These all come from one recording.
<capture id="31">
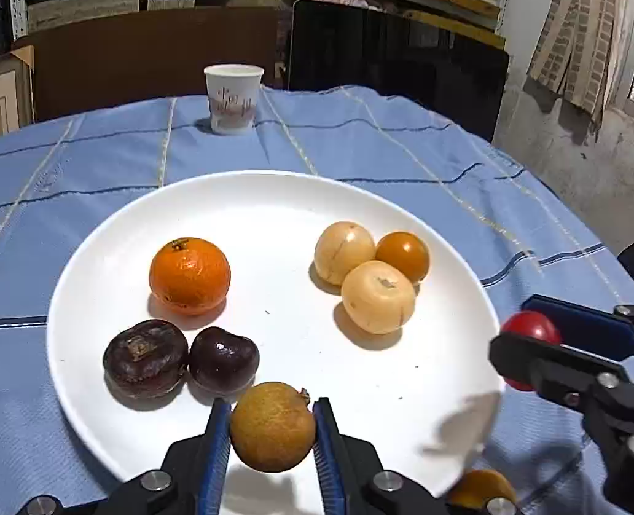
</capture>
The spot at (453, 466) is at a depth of 136 millimeters.
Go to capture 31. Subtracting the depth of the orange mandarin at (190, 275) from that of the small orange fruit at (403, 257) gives 48 millimeters.
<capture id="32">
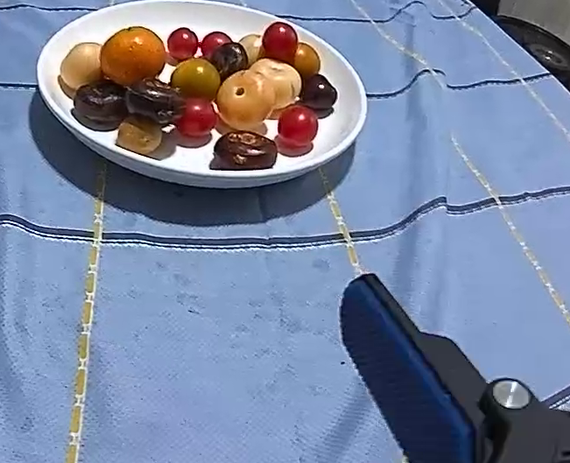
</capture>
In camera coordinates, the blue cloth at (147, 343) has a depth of 264 millimeters.
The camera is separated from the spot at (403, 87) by 499 millimeters.
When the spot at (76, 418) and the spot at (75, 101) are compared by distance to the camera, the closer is the spot at (76, 418).
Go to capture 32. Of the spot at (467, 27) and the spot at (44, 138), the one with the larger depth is the spot at (467, 27).
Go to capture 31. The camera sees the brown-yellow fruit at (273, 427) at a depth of 96 millimeters.
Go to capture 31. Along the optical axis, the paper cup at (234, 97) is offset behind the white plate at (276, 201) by 127 millimeters.
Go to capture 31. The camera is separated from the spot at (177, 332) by 170 millimeters.
